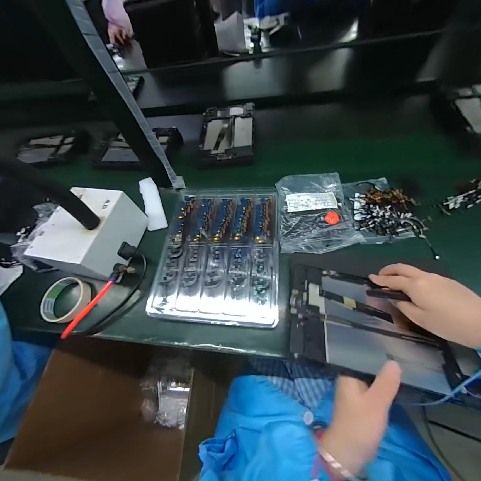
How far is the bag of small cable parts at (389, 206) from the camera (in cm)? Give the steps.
Opposite edges: (342, 185), (424, 237)
Physical size ≈ 19.3 cm
Apparent size = √((424 - 342)² + (237 - 185)²) = 97 px
Focal length ≈ 210 px
Depth = focal length · physical size / apparent size = 210 · 19.3 / 97 = 41.8 cm
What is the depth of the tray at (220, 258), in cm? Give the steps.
Opposite edges: (212, 190), (212, 324)
Physical size ≈ 25.4 cm
Apparent size = 324 - 190 = 134 px
Depth = focal length · physical size / apparent size = 210 · 25.4 / 134 = 39.8 cm
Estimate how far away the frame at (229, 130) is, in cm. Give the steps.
Opposite edges: (226, 106), (226, 164)
Physical size ≈ 16.0 cm
Apparent size = 164 - 106 = 58 px
Depth = focal length · physical size / apparent size = 210 · 16.0 / 58 = 57.9 cm
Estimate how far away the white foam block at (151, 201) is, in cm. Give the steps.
Opposite edges: (146, 178), (158, 230)
Physical size ≈ 12.7 cm
Apparent size = √((158 - 146)² + (230 - 178)²) = 53 px
Depth = focal length · physical size / apparent size = 210 · 12.7 / 53 = 50.3 cm
